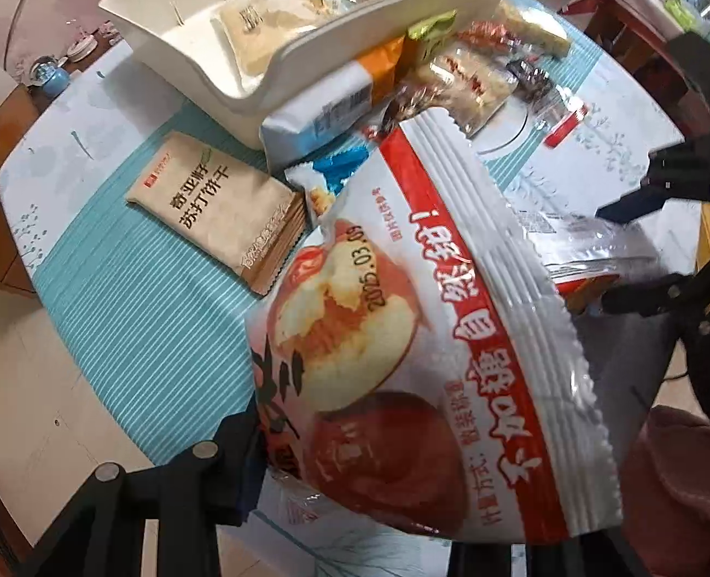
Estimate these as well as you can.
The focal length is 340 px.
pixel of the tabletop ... (124, 314)
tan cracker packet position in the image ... (217, 211)
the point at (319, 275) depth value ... 81mm
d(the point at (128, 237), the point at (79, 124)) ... 164mm
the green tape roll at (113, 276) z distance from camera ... green tape roll not visible
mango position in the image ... can't see any mango
